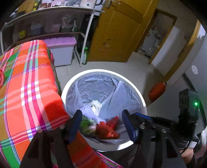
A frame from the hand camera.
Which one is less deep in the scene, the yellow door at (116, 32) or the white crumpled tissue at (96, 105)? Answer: Should be the white crumpled tissue.
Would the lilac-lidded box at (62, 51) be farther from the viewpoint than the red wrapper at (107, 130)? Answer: yes
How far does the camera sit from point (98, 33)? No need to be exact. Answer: Roughly 31 inches.
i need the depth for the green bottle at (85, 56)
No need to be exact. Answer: The camera is 36 inches from the green bottle at (85, 56).
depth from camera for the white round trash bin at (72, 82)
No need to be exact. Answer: The white round trash bin at (72, 82) sits about 8 inches away.
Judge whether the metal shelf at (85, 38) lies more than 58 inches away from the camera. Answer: no
